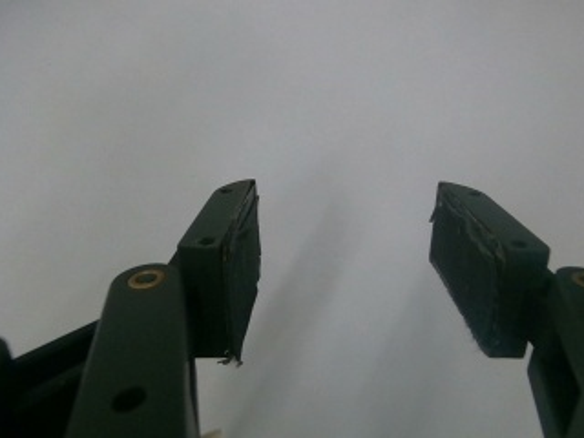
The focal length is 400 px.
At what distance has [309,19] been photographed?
0.606ft

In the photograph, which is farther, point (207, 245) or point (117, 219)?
point (117, 219)

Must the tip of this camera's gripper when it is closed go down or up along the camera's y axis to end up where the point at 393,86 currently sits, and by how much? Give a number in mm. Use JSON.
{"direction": "up", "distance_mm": 56}

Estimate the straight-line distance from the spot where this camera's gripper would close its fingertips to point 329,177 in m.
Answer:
0.06

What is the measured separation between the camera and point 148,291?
2.93 inches

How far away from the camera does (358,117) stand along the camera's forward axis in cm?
17.4

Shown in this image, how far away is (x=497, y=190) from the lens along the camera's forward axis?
168mm

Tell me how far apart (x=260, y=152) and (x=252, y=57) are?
4.6cm

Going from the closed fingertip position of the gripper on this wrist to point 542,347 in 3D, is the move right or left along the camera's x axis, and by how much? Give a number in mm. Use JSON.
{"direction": "right", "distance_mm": 34}

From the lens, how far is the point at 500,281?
7.4 centimetres

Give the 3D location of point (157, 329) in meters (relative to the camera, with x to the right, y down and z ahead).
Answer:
(-0.021, 0.018, 0.065)

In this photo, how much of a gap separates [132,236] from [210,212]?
0.260ft

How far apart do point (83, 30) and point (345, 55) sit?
0.381 feet

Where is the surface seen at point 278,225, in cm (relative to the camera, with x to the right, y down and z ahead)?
(-0.5, 0.3, 16.2)

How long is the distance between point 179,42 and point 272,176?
7.4 centimetres

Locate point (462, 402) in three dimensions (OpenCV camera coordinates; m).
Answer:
(0.066, 0.071, 0.147)

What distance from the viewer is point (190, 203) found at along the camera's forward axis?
0.533ft

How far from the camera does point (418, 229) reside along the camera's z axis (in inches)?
6.41

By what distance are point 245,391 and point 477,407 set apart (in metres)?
0.09

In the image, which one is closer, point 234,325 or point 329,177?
point 234,325

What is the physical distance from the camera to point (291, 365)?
14.9 cm

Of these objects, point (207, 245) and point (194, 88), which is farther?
point (194, 88)

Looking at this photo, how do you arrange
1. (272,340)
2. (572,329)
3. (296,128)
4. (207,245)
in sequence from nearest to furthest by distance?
(572,329), (207,245), (272,340), (296,128)

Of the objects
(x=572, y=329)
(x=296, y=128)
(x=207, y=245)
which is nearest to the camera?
(x=572, y=329)

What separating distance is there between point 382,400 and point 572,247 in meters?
0.10

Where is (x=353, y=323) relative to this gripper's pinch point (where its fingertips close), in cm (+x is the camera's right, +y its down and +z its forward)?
(1.1, 4.5, 4.6)

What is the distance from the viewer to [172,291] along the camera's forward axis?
0.244 ft
